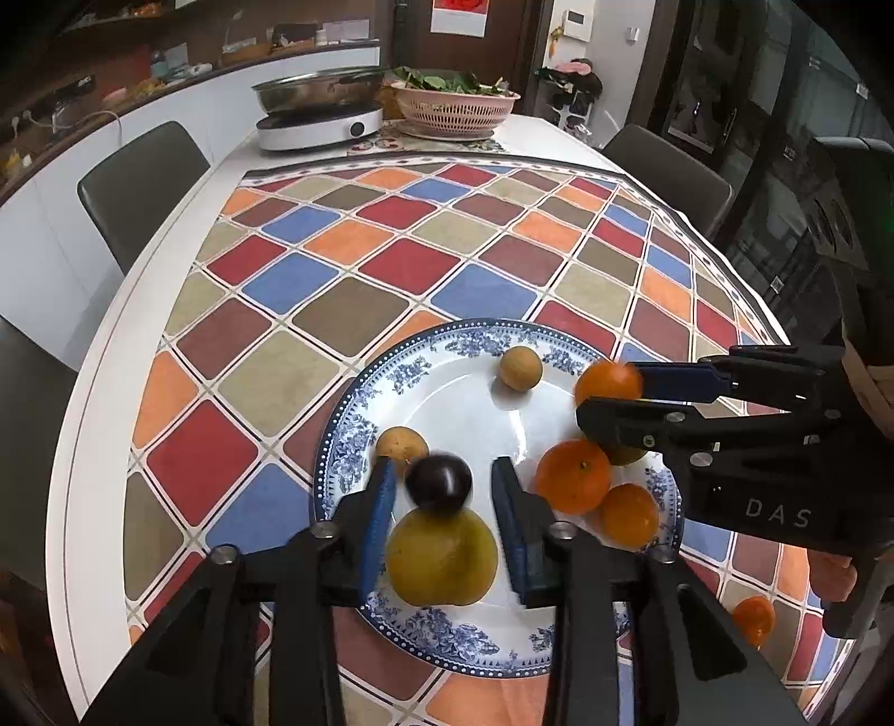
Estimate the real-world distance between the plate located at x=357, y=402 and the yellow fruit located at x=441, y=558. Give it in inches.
4 inches
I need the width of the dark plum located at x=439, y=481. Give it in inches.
1 inch
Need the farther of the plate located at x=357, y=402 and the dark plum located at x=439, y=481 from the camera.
the plate
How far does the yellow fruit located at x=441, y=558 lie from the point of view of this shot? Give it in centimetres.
12 centimetres
